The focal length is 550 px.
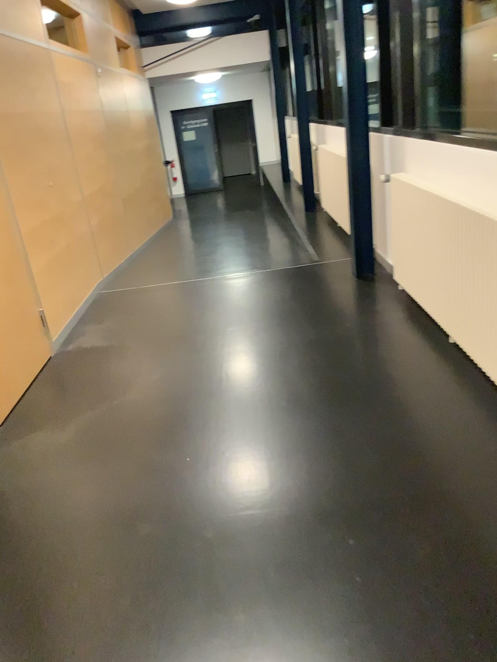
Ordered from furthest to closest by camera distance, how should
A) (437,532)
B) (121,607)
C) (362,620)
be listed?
(437,532) → (121,607) → (362,620)

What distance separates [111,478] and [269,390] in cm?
93

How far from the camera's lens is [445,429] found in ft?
7.72

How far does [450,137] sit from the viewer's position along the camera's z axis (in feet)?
9.55

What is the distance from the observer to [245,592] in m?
1.70

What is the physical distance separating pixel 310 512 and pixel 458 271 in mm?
1434

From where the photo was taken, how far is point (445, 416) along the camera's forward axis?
2443 millimetres

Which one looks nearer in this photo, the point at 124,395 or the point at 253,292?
the point at 124,395

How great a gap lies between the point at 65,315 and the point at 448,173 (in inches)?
112

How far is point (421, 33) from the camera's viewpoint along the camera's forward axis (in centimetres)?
383

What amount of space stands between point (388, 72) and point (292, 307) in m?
1.93

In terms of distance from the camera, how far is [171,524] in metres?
2.03

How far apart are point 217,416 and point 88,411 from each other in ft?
2.41

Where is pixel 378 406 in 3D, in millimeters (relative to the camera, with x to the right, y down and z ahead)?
(617, 389, 2602)

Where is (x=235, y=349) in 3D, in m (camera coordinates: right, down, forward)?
(-0.07, 0.16, 3.42)

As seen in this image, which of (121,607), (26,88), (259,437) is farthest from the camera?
(26,88)

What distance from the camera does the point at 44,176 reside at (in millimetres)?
4086

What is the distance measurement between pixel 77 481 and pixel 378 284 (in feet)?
9.03

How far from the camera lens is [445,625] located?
4.94ft

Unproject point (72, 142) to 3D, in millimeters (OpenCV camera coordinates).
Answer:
(-1562, -1624, 4918)

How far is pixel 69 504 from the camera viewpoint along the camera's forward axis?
222 centimetres

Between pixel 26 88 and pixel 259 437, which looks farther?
pixel 26 88

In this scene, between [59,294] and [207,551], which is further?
[59,294]
